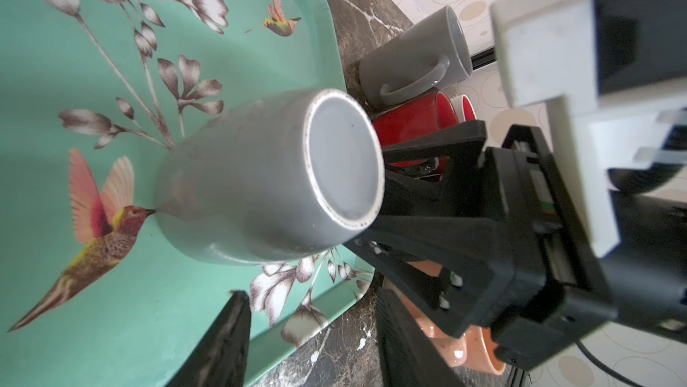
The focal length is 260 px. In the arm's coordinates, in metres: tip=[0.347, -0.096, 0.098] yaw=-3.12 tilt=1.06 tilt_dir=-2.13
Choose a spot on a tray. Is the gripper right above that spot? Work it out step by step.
Tray: at (51, 45)
Where the gripper would land: (206, 291)
Offset right in the picture ≈ -0.092 m
Offset up in the picture ≈ 0.106 m
Picture right, in the arm's axes = (cos(yaw), sin(yaw)) = (cos(-3.12), sin(-3.12)) = (-1.000, -0.022)
Picture up, in the arm's axes = (-sin(yaw), cos(yaw)) = (0.022, -1.000)
Move = offset right × picture right + offset up × picture up = -0.092 × (-1.000, -0.022) + 0.106 × (0.022, -1.000) = (0.094, -0.104) m
Goal = tip + move = (0.347, -0.096) + (0.094, -0.104) = (0.441, -0.200) m
Distance to move = √(0.094² + (-0.104)²) = 0.140 m
Lined up (within 0.02 m)? 0.140 ≥ 0.02, so no
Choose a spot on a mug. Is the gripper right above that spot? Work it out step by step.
Mug: at (422, 61)
Where the gripper would land: (206, 291)
Offset right in the picture ≈ 0.178 m
Offset up in the picture ≈ 0.206 m
Picture right, in the arm's axes = (cos(yaw), sin(yaw)) = (cos(-3.12), sin(-3.12)) = (-1.000, -0.022)
Picture up, in the arm's axes = (-sin(yaw), cos(yaw)) = (0.022, -1.000)
Move = offset right × picture right + offset up × picture up = 0.178 × (-1.000, -0.022) + 0.206 × (0.022, -1.000) = (-0.173, -0.210) m
Goal = tip + move = (0.347, -0.096) + (-0.173, -0.210) = (0.174, -0.306) m
Distance to move = √((-0.173)² + (-0.210)²) = 0.272 m
Lined up (within 0.02 m)? 0.272 ≥ 0.02, so no
